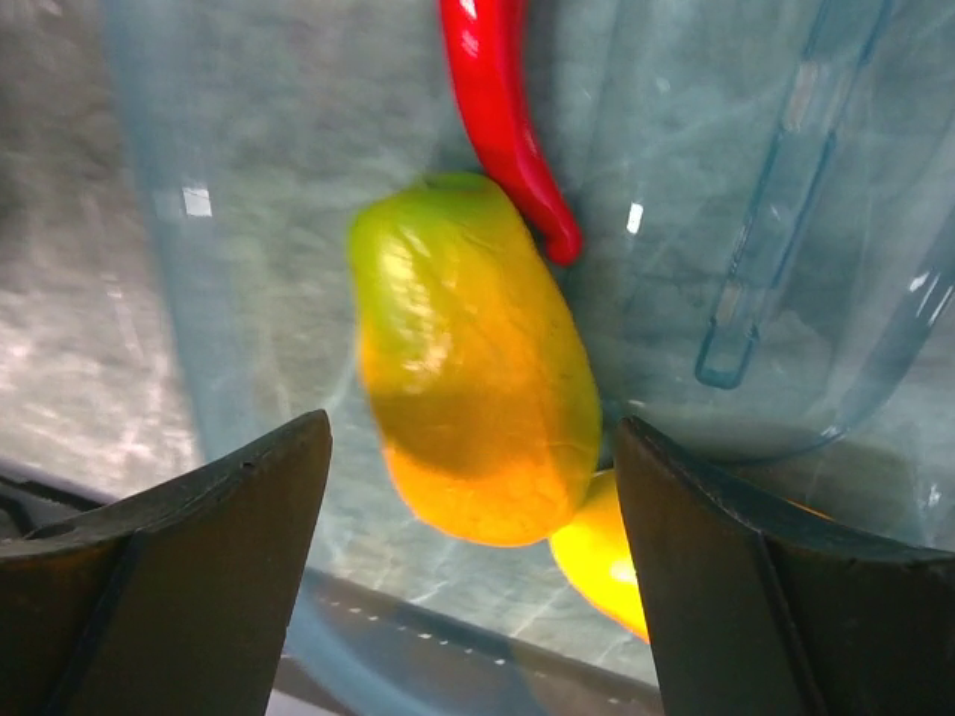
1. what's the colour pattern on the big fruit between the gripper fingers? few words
Green fading to yellow-orange
2. What is the distance between the orange-yellow mango seen at 472,387 and the red chili seen at 500,103, measured point to point (cm)? No need to be exact.
7
3. How long is the orange-yellow mango seen at 472,387 from one end to the other (cm)? No need to be exact.
10
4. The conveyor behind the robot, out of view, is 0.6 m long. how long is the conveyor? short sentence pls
The conveyor is 0.6 m long.
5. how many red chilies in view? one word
One
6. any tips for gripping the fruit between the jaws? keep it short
Grip gently, avoid bruising it
7. How wide is the orange-yellow mango seen at 472,387 where the fingers would close on it (cm)? No need to be exact.
6
